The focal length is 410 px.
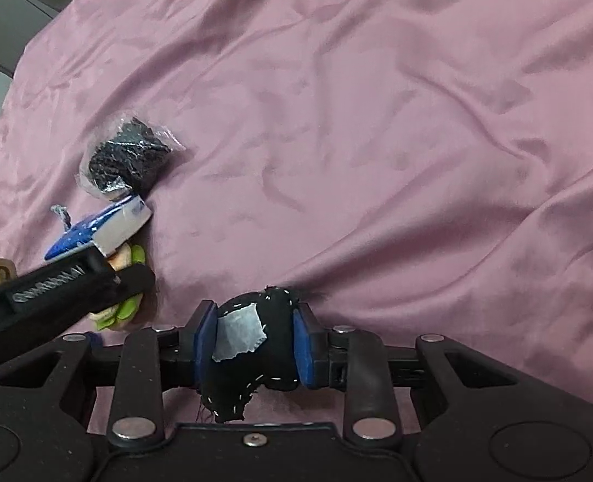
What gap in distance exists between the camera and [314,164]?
0.206 meters

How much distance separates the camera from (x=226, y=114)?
24.5 centimetres

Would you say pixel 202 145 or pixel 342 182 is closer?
pixel 342 182

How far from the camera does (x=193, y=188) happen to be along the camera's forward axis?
0.242m

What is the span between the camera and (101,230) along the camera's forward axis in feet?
0.734

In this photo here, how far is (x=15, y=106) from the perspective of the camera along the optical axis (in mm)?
496

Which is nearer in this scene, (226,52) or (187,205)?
(187,205)

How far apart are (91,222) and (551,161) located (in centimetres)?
24.9

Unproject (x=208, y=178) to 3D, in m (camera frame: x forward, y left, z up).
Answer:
(0.237, 0.052, 0.037)

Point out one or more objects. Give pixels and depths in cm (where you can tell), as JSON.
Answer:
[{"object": "burger", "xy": [126, 311]}, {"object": "black stitched soft toy", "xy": [271, 344], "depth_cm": 12.4}]

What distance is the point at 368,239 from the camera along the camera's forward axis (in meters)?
0.175

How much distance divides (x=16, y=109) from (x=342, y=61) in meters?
0.532

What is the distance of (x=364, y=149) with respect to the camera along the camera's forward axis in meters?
0.194

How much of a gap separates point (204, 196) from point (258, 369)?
0.136 meters

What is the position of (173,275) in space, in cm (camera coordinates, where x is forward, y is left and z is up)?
(23.2, 7.2, -2.1)

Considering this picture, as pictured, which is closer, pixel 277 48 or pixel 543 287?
pixel 543 287

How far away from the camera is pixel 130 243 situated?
0.259 metres

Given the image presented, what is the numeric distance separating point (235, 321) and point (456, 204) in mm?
102
